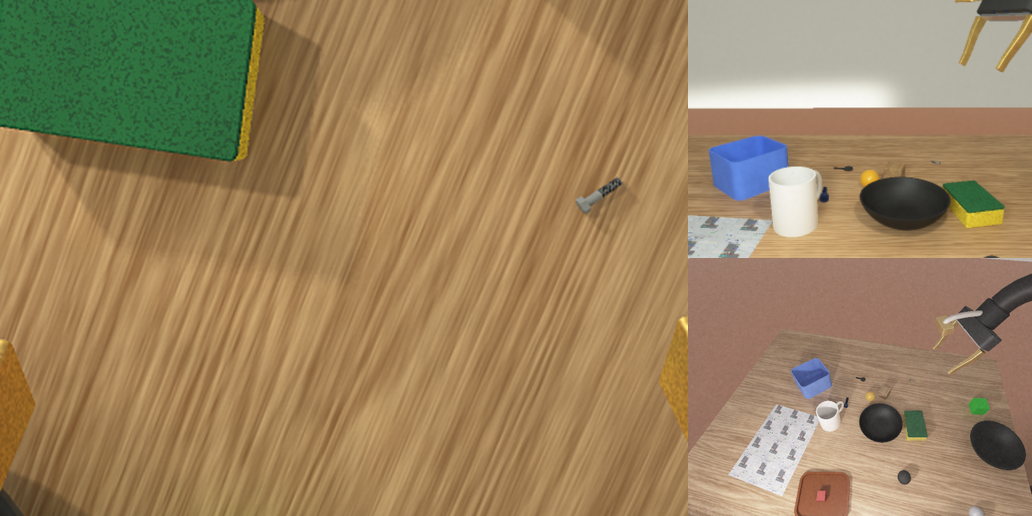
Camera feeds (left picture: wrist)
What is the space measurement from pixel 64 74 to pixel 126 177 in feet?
0.20

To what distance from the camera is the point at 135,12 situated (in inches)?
13.02

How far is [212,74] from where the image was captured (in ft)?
1.10

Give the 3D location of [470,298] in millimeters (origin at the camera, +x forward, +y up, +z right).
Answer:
(385, -20, 64)

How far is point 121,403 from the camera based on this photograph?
395mm

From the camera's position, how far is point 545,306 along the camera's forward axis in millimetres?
385

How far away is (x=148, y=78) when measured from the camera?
33.5 cm

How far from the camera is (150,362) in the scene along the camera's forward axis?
0.39 m

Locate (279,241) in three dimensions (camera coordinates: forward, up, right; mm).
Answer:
(382, 8, -32)

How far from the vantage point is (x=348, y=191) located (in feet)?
1.24

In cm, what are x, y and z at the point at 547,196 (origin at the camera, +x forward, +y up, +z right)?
(37.7, 3.0, 10.1)

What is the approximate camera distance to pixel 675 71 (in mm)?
367

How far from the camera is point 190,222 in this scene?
1.249 ft
